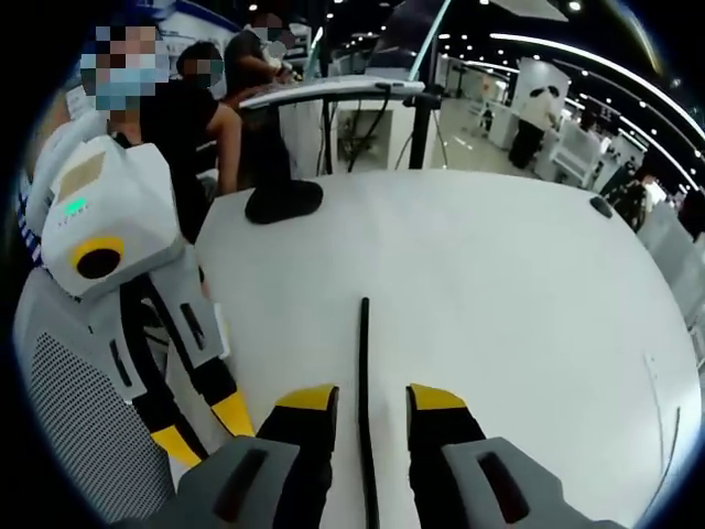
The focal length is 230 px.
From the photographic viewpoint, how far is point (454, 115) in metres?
3.776

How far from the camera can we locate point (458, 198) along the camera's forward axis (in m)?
0.320

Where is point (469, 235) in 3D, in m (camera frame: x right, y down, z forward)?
(0.133, -0.048, 0.265)

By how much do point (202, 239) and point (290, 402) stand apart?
0.261m

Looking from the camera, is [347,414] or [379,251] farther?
[379,251]

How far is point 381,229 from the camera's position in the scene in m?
0.263

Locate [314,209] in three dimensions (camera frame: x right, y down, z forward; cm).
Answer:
(-5.9, -7.9, 27.7)

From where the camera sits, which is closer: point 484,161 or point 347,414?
point 347,414

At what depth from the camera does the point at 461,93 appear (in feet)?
11.984

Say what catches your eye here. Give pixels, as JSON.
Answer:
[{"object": "cable", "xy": [364, 365]}]

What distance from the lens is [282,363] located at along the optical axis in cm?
16.1

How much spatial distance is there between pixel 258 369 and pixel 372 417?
0.302 ft

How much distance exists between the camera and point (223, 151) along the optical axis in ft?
1.666

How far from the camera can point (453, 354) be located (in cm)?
16.9

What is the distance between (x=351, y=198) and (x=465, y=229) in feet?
0.507

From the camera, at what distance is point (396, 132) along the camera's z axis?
149.3cm

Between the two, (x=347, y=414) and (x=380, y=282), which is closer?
(x=347, y=414)

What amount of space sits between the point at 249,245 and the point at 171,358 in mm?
151
